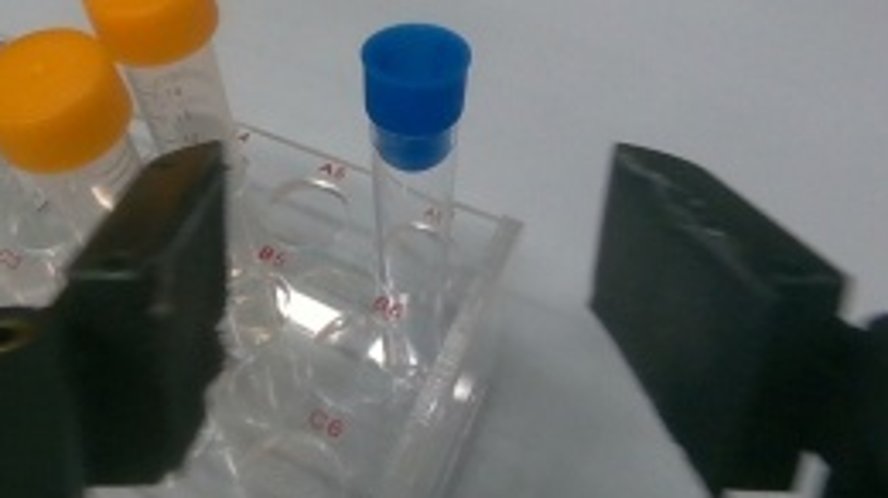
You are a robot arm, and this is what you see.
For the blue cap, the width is 1.4 centimeters.
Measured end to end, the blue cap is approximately 2.2 centimeters.
